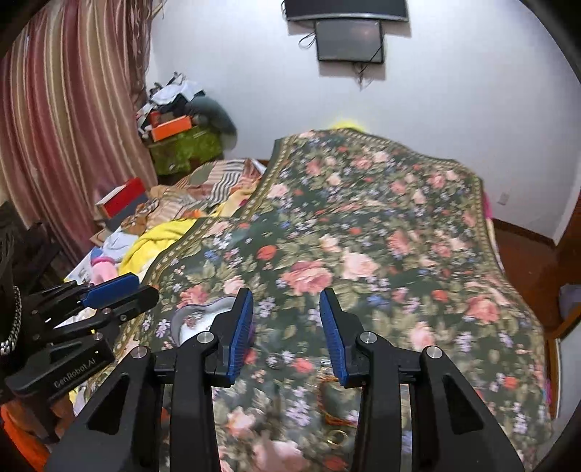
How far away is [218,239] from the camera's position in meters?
0.378

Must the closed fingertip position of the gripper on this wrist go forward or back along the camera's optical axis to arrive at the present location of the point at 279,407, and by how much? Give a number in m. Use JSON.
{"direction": "forward", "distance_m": 0.055}

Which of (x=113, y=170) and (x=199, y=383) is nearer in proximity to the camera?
(x=199, y=383)

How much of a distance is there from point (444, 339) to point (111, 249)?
952 millimetres

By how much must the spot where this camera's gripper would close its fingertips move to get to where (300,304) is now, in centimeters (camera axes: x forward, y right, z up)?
(13.7, 2.0, -4.1)

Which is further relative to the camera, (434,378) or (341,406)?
(341,406)

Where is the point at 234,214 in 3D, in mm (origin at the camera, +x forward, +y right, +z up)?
(572, -126, 67)

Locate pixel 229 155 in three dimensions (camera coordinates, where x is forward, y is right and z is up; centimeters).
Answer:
(178.0, -45.8, 72.4)

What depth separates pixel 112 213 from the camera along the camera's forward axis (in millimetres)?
897

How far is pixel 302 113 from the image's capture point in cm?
134.7

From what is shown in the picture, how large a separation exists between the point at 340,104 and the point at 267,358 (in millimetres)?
1453

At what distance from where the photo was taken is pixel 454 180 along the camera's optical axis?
21.84 inches

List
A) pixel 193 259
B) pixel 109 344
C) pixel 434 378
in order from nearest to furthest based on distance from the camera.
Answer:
pixel 434 378, pixel 109 344, pixel 193 259

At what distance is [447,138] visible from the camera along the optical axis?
1.030 metres

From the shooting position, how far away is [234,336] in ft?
0.260

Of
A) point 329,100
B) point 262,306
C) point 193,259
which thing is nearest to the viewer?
point 262,306

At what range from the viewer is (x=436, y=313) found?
0.223 metres

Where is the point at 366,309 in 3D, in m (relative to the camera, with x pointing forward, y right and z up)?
(0.245, 0.099, -0.083)

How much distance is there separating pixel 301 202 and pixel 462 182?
1.810ft

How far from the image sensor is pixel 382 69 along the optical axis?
945mm

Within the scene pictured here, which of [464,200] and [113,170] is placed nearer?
[464,200]

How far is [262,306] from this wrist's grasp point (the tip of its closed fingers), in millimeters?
168

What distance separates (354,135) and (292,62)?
0.895 metres

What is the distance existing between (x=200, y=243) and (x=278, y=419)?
0.988 ft

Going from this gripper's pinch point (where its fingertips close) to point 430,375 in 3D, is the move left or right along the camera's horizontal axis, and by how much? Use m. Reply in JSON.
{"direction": "right", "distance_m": 0.048}

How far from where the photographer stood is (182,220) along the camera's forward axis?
543mm

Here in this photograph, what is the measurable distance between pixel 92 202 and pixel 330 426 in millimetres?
1840
